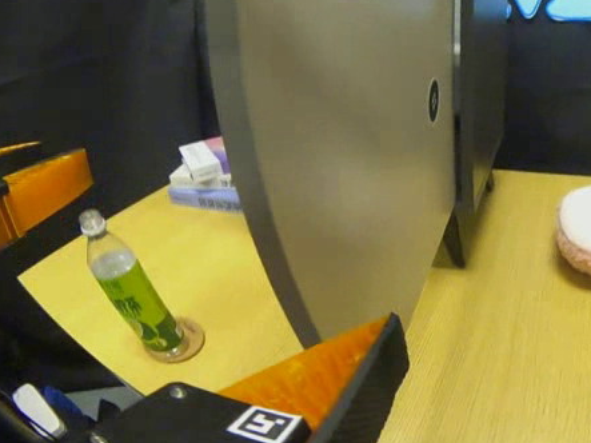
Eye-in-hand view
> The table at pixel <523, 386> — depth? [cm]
35.2
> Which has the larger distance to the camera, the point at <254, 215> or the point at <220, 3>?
point at <254, 215>
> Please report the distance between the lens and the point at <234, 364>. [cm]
45.7
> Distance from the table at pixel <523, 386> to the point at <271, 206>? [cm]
34.4
